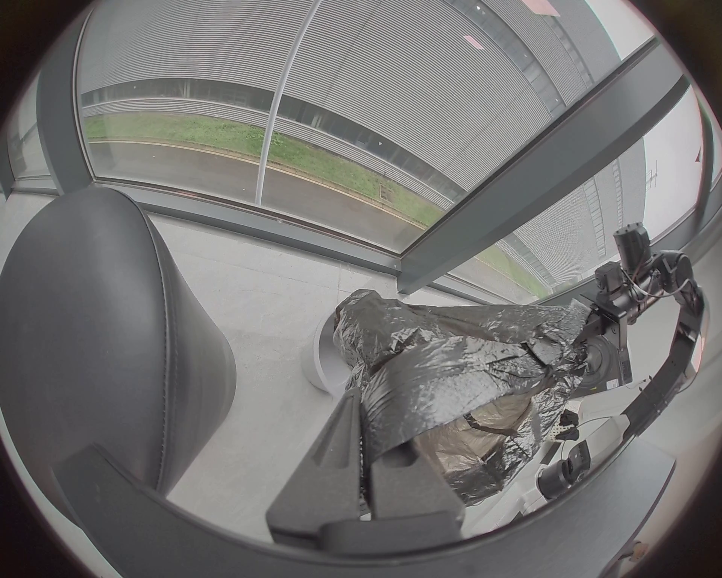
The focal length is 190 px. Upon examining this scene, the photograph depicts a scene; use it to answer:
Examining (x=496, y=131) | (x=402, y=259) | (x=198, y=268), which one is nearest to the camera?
(x=496, y=131)

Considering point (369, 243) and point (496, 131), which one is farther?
point (369, 243)

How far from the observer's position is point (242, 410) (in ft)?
1.324

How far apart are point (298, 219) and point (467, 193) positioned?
0.577 m

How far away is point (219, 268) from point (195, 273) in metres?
0.074

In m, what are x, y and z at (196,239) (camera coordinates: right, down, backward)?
(-0.525, -0.162, -0.491)

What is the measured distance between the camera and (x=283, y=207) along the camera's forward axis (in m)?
0.608

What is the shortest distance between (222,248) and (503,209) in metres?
0.834

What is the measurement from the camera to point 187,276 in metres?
0.446

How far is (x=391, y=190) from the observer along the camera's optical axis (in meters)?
0.569

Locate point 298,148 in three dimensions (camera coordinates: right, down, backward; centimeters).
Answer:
(-16.9, -37.9, -43.6)

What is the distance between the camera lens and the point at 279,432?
0.422m

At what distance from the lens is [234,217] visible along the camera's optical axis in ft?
1.768

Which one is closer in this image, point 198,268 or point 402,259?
point 198,268

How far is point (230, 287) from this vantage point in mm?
503

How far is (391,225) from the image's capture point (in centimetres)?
70.3

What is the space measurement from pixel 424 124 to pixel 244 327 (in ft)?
2.332

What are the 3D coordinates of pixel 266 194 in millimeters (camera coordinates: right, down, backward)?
(-313, -312, -557)

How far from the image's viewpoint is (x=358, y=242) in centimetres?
75.0

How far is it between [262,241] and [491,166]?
2.489ft

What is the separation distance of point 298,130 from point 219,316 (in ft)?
1.748

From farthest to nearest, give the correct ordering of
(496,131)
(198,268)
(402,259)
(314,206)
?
(402,259) > (314,206) > (198,268) > (496,131)

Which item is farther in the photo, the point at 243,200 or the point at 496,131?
the point at 243,200
